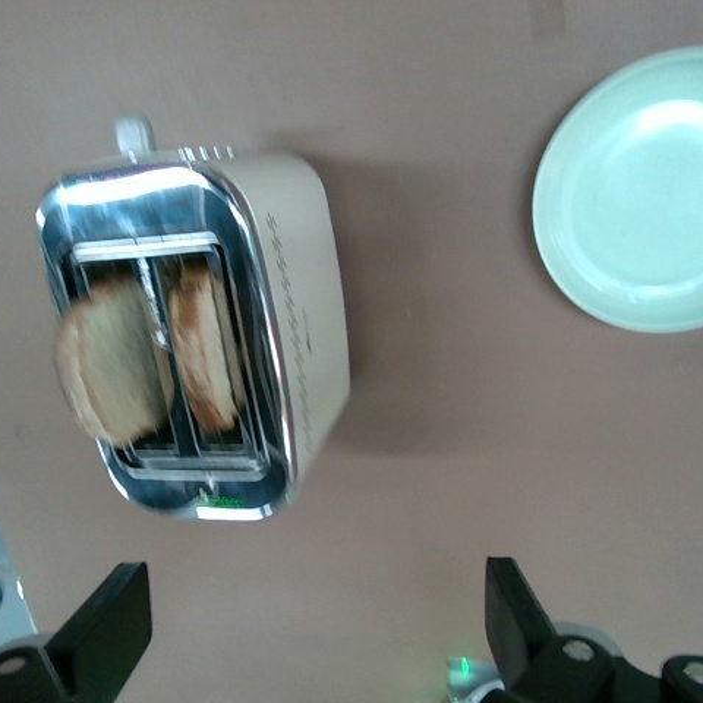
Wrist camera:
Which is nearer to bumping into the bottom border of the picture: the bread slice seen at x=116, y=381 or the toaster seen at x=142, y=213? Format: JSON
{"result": "the bread slice"}
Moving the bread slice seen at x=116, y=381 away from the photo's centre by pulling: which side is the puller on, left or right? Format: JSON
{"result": "left"}
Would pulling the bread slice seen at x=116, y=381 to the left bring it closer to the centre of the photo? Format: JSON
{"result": "no"}
